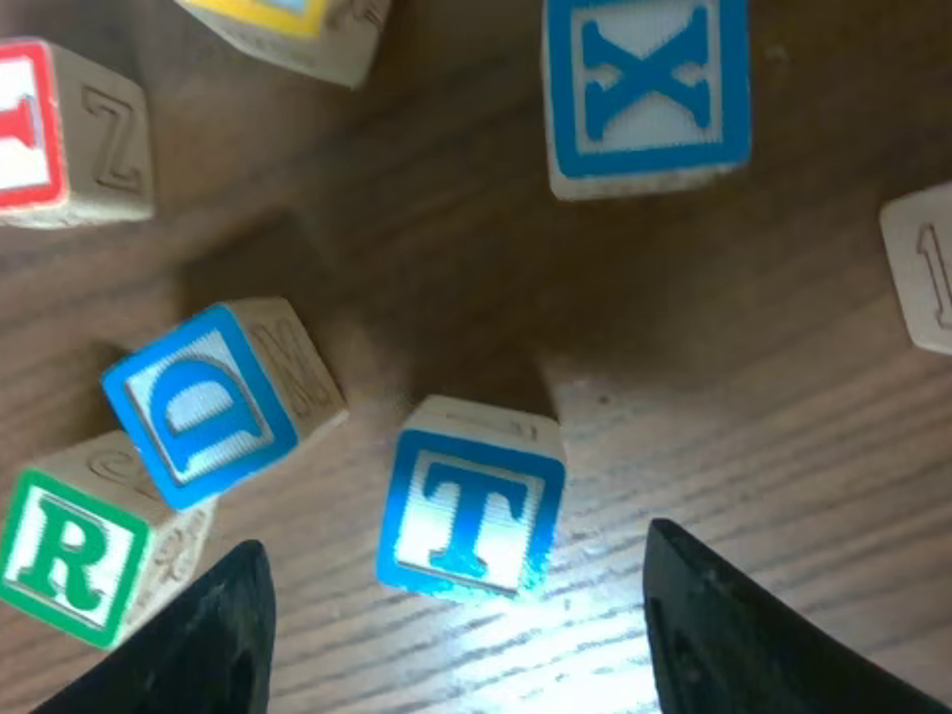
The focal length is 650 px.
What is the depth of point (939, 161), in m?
0.124
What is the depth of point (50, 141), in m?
0.118
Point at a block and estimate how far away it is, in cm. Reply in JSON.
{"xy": [30, 118], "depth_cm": 11.7}
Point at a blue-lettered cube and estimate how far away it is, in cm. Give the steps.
Location: (478, 459)
Opposite edges: (391, 486), (556, 519)
Size in pixels = √((556 - 391)² + (519 - 486)²) = 168 px
Real size ≈ 2.9 cm
Distance from the camera = focal length × real size / size in pixels = 650 × 2.9 / 168 = 11.2 cm
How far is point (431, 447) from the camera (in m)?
0.113
